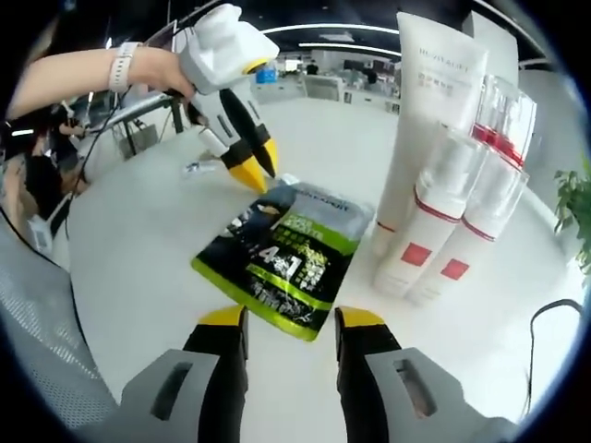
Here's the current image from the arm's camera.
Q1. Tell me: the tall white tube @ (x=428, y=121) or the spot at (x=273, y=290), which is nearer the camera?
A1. tall white tube @ (x=428, y=121)

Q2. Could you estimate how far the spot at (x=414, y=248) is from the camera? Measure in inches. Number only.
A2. 3.7

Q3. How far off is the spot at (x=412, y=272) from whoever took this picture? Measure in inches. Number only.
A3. 4.0

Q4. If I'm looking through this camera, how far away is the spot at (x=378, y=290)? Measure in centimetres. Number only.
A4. 13.3

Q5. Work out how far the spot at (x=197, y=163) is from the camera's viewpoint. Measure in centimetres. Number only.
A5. 29.3

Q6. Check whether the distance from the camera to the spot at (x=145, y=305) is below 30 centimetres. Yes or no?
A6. Yes.

